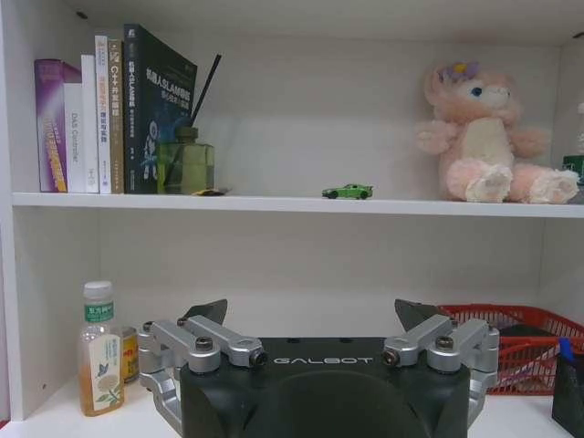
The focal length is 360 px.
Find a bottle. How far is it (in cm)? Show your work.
Pixel: (100, 339)
Edge pixels: (95, 282), (102, 412)
Size in pixels = √((102 − 95)² + (412 − 282)²) = 130 px
Actual size ≈ 20.5 cm
Depth = focal length × actual size / size in pixels = 360 × 20.5 / 130 = 56.8 cm
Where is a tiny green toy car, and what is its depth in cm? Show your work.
Pixel: (351, 191)
Edge pixels: (323, 191), (371, 192)
Size in pixels = √((371 − 323)² + (192 − 191)²) = 48 px
Actual size ≈ 7.8 cm
Depth = focal length × actual size / size in pixels = 360 × 7.8 / 48 = 58.5 cm
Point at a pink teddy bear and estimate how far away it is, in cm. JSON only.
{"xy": [473, 134], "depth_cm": 64.5}
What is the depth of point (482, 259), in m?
0.782
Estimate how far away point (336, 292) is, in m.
0.779
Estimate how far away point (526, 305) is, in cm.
79.5
